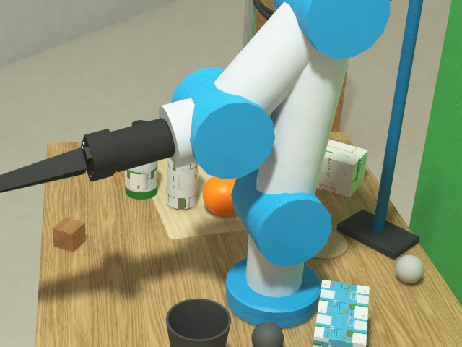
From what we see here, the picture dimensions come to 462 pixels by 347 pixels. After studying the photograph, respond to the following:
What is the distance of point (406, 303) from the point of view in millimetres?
1143

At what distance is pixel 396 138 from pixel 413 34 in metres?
0.166

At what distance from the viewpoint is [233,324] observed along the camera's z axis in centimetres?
108.3

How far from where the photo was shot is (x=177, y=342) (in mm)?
927

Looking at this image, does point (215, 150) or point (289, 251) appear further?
point (289, 251)

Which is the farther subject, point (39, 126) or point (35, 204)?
point (39, 126)

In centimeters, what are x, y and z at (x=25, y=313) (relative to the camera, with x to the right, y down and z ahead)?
(-62.1, 42.2, 234.9)

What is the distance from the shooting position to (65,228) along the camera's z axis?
120.7 centimetres

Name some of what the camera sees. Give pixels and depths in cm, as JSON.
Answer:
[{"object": "ball", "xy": [409, 269], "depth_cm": 116.0}]

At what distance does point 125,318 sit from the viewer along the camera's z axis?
108.4 cm

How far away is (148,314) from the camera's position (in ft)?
3.591

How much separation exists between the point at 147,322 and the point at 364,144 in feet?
8.185

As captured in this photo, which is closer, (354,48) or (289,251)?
(354,48)

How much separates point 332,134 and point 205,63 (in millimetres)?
2653

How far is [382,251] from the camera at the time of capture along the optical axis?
4.087ft

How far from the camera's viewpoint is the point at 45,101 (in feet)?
12.089

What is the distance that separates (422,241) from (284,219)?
0.827 metres

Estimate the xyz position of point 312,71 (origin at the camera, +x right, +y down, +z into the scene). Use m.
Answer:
(0.097, -0.122, 0.931)
